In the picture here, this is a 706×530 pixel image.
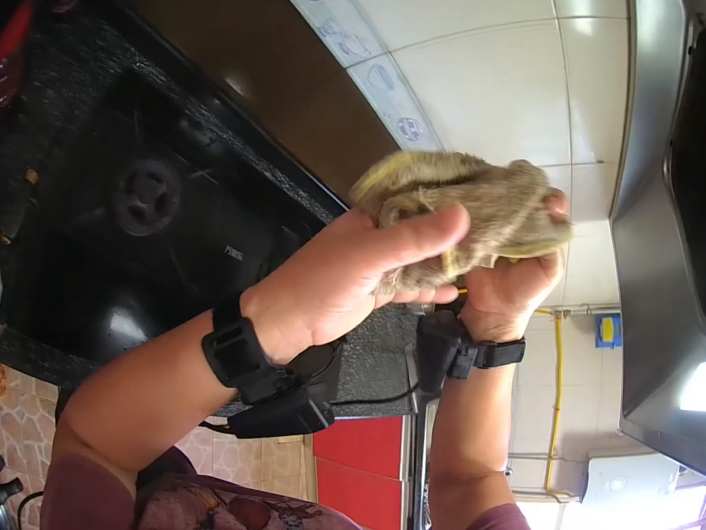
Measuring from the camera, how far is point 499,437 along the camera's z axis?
0.846 feet

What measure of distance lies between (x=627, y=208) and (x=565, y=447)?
1433 mm

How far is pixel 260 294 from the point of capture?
17.4 cm

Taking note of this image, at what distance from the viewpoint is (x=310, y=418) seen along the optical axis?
173mm

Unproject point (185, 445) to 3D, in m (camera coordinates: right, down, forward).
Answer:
(-0.761, 0.728, 1.050)

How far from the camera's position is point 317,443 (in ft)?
5.289

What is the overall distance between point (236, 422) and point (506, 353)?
21.8 cm

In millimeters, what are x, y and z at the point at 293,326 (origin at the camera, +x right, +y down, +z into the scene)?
(-34, 34, 174)

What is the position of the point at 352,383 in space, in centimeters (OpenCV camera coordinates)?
(-1.1, 34.7, 88.8)

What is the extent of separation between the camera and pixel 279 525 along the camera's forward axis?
0.629 feet

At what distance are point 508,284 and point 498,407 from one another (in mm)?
126

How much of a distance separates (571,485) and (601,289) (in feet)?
3.649

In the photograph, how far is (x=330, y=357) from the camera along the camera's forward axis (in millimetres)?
794

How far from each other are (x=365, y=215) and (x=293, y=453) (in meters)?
1.797

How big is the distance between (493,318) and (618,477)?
1.564 meters

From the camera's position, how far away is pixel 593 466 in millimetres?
995

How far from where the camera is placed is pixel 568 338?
1.369m

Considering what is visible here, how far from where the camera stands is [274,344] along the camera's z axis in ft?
0.581
